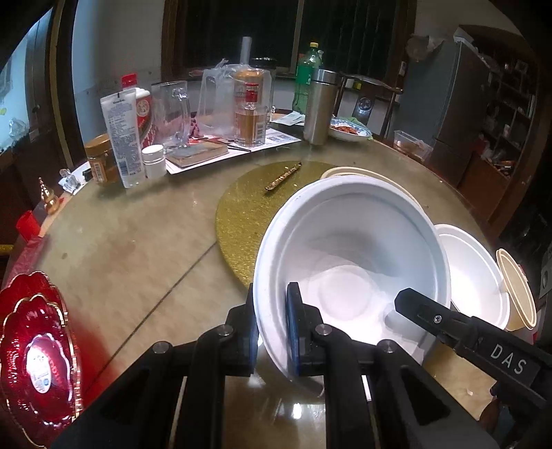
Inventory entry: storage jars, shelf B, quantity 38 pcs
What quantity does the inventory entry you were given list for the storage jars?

38 pcs

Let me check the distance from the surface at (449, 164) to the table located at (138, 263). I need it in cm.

183.4 cm

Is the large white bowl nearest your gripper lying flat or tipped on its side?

Tipped on its side

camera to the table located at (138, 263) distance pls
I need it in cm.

22.0 cm

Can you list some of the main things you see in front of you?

Table, white bowls, red patterned dish, bottles, jars, clear jug, fridge

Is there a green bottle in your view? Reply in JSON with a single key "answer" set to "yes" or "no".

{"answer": "yes"}

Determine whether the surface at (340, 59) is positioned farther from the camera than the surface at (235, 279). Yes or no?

Yes

